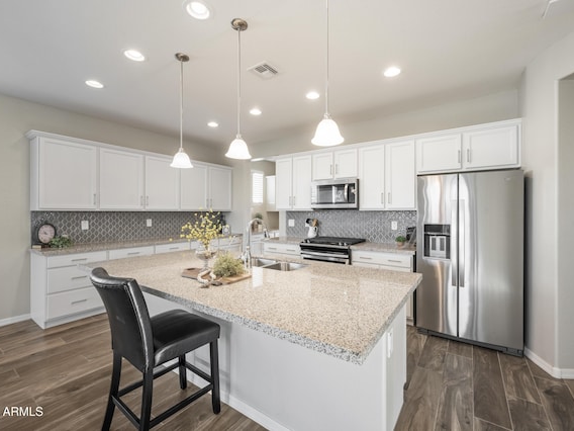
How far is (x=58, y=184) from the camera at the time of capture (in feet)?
11.3

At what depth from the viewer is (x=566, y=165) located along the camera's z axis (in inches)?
82.8

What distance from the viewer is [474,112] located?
3.25 metres

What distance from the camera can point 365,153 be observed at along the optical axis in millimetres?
3743

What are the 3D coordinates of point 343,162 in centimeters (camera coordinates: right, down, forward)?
(84, -79, 395)

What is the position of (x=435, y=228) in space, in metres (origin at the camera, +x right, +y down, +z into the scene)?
(1.63, 0.14, 2.89)

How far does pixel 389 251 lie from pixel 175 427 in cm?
265

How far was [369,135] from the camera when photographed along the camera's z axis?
13.3ft

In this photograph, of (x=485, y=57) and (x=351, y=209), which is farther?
(x=351, y=209)

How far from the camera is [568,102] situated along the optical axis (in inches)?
83.0

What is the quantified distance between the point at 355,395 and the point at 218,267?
1102mm

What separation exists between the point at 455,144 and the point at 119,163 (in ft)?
14.9

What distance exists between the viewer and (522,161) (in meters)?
2.71

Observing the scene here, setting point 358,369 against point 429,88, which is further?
point 429,88

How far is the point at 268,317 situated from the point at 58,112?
4.33m

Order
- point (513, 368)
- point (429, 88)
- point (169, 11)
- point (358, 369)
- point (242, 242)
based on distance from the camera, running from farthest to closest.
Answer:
1. point (242, 242)
2. point (429, 88)
3. point (513, 368)
4. point (169, 11)
5. point (358, 369)

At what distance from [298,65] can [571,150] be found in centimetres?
241

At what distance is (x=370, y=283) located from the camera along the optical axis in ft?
5.62

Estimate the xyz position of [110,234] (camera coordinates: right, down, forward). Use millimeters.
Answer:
(-2711, 290, 4224)

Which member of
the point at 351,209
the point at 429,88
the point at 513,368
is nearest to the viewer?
the point at 513,368

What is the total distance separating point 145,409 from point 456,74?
12.1 ft

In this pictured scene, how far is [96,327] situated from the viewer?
3.30 metres

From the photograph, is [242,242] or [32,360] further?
[242,242]
